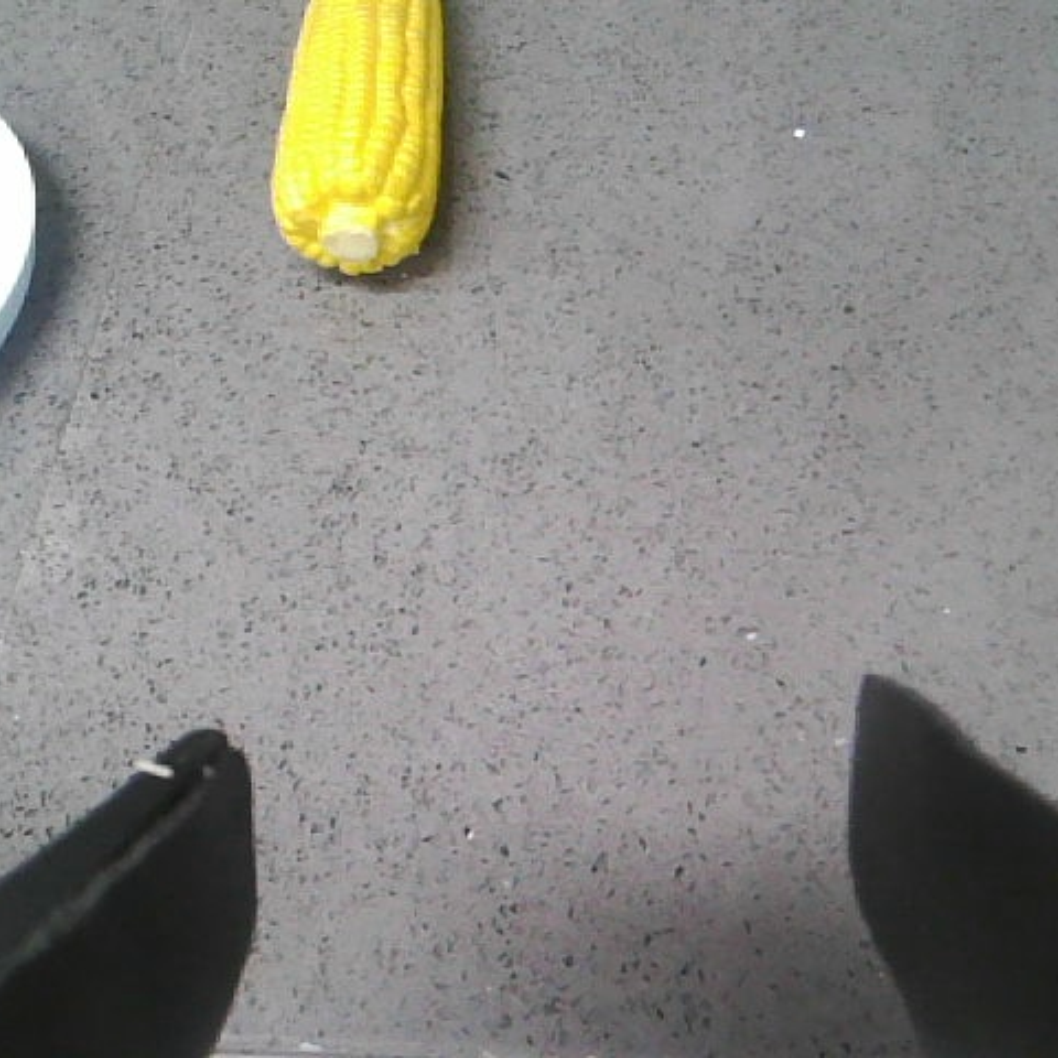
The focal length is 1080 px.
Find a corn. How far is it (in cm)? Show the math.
Location: (355, 177)
Endpoints: (280, 133), (439, 139)
Span in the image = sqrt((439 - 280)**2 + (139 - 133)**2) = 159 px
True span ~ 4.8 cm
Distance from the camera = focal length * true span / span in the image = 1080 * 4.8 / 159 = 32.6 cm
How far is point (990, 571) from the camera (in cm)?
29.7
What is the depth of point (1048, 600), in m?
0.293
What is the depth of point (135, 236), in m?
0.361
